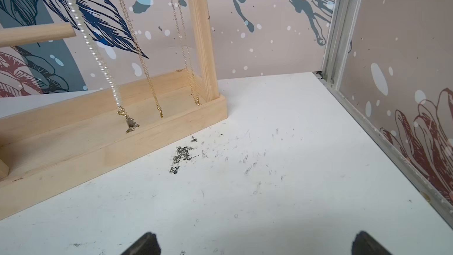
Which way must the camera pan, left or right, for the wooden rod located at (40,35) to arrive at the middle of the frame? left
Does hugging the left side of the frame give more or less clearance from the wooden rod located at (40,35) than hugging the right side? less
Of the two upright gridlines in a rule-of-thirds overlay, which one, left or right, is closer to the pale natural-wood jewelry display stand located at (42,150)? left
